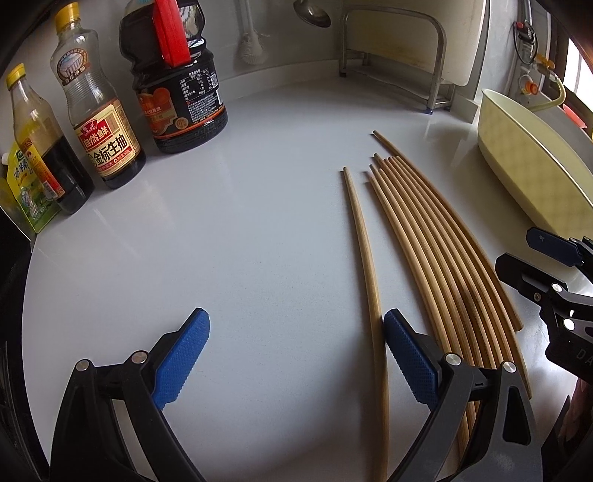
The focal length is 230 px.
What depth does the camera see the spot at (306, 295) at, in m? 0.128 metres
Which is further off, the spot at (384, 128) or the spot at (300, 419)? The spot at (384, 128)
Give the depth of the spot at (430, 296) relative to the camera. Measure in m. 0.116 metres
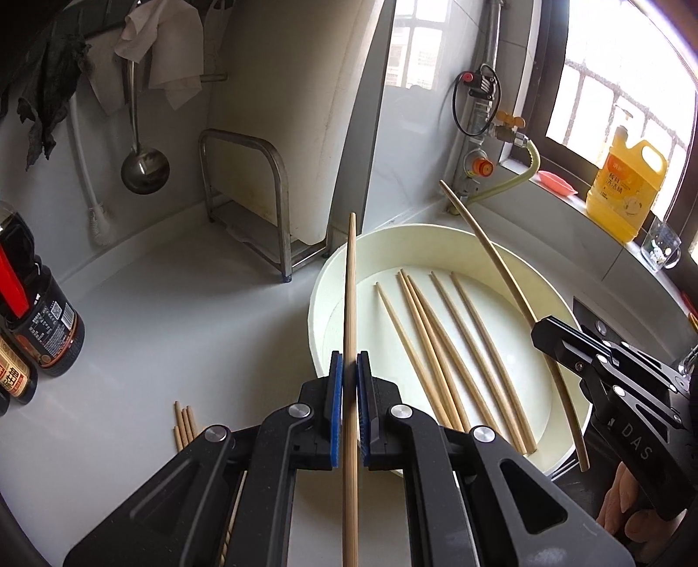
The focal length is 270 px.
What depth does the camera see the spot at (181, 121) at, in m? 0.275 metres
Which is further off, the spot at (422, 436) or the spot at (380, 222)? The spot at (380, 222)
Give the depth of the spot at (176, 335) relative to the camera. Measure in m. 0.254 metres
